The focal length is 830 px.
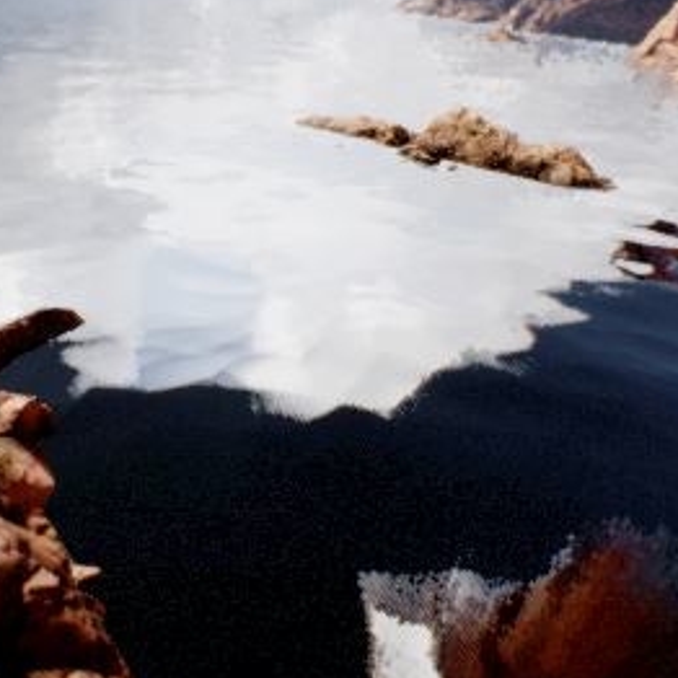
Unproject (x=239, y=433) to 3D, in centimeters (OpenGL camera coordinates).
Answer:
(-205, -179, -1661)

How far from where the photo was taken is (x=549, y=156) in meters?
42.6

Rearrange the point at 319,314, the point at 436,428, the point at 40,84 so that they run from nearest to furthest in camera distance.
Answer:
1. the point at 436,428
2. the point at 319,314
3. the point at 40,84

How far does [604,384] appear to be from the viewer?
21372 millimetres

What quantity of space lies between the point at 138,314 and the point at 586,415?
35.8 ft

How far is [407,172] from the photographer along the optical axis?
40113 millimetres

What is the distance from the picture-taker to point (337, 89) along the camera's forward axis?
64204 millimetres

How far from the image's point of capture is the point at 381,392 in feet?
63.0

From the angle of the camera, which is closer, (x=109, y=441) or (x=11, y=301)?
(x=109, y=441)

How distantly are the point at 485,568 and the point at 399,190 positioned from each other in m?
24.5

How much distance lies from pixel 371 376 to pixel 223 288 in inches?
229

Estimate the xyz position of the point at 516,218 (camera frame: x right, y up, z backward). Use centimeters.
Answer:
(705, 512, -3478)

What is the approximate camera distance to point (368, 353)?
20951 millimetres

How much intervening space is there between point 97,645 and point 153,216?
20.2 meters

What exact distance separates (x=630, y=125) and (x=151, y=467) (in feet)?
191

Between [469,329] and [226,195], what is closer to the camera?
[469,329]

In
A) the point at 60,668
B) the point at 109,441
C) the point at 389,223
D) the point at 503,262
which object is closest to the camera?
the point at 60,668

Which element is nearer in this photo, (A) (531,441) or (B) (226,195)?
(A) (531,441)

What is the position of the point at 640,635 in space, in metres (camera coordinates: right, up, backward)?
(4.34, -4.27, -13.56)

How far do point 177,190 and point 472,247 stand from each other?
11.5m

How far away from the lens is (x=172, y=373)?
18355mm

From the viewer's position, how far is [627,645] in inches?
524

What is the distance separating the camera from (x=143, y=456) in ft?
50.3
